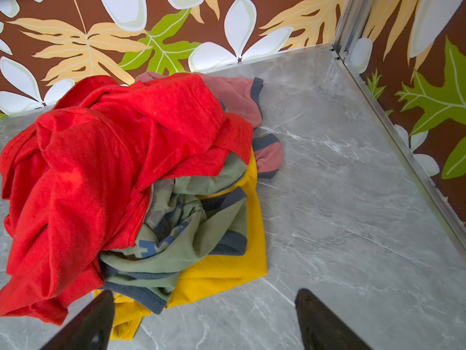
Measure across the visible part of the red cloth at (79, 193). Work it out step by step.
Actual span ≈ 22.2 cm
Opposite edges: (9, 254), (205, 86)
Span in the image = √((205 − 9)² + (254 − 86)²) = 258 px
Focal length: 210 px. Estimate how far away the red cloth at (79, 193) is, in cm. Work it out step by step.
Distance from the camera = focal length × actual span ÷ span in the image = 210 × 22.2 ÷ 258 = 18.1 cm
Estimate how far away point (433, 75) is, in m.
0.293
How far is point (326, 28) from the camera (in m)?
0.435
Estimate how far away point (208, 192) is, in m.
0.250
